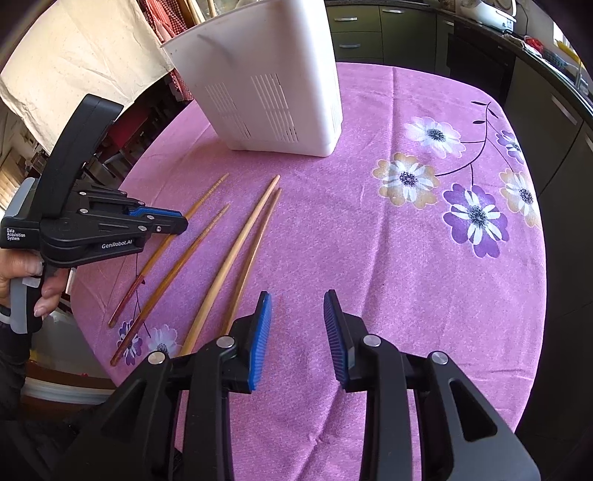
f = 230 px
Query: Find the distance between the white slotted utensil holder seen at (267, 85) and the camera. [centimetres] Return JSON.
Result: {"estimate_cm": 14.8}
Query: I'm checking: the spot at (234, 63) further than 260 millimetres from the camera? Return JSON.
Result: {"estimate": false}
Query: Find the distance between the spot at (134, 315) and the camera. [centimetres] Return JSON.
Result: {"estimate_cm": 18.8}
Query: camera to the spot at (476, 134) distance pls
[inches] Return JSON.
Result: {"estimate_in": 7.3}
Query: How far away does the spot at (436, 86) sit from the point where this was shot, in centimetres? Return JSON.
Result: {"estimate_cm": 24.0}
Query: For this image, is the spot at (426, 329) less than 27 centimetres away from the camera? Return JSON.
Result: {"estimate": true}
